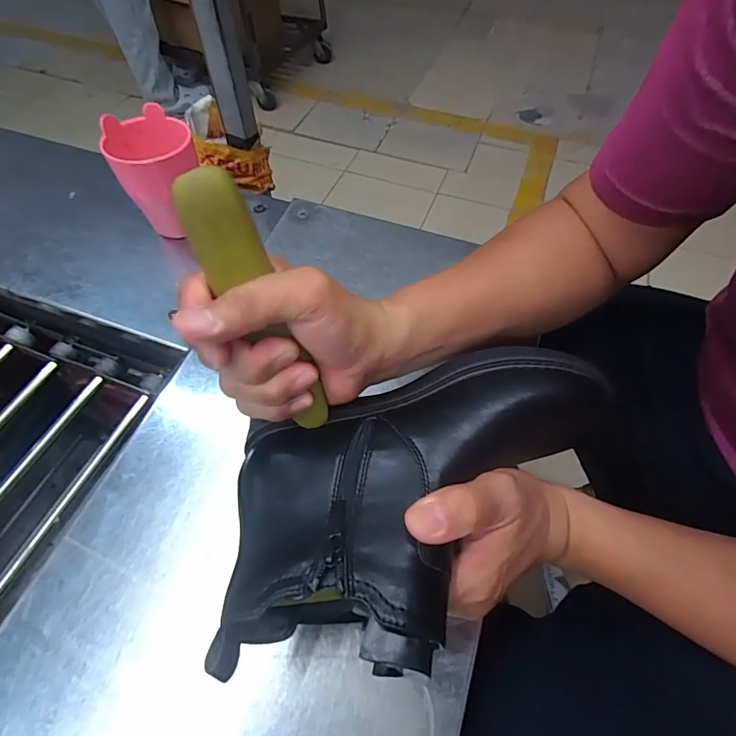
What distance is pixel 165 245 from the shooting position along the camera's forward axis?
479 mm

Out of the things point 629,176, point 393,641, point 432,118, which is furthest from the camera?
point 432,118

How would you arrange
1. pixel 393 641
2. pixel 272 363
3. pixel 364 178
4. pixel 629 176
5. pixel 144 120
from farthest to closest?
pixel 364 178 > pixel 144 120 > pixel 629 176 > pixel 272 363 > pixel 393 641

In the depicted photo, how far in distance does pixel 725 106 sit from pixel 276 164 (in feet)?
5.853

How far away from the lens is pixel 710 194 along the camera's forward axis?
0.266 m

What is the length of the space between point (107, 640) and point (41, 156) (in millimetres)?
597

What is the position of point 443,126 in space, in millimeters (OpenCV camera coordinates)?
(337, -1084, 1953)

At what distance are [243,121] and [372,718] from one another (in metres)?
0.580

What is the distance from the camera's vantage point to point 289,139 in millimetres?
1884

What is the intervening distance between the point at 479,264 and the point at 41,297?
429mm

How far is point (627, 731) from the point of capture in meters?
0.282

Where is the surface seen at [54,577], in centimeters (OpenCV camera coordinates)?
(-22.1, 14.7, 30.7)

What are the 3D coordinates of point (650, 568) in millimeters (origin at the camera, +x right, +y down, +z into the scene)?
(164, 116, 252)

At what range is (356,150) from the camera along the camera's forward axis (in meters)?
1.862

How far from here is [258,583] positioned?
0.731ft

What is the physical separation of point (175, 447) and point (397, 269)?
0.886 feet

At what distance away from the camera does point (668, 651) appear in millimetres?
317

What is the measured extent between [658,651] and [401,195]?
1.682m

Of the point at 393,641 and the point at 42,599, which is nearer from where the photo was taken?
the point at 393,641

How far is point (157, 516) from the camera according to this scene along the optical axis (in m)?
0.329

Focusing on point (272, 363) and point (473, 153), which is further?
point (473, 153)

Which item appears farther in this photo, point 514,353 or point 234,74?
point 234,74

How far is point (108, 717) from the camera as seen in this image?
0.869 ft
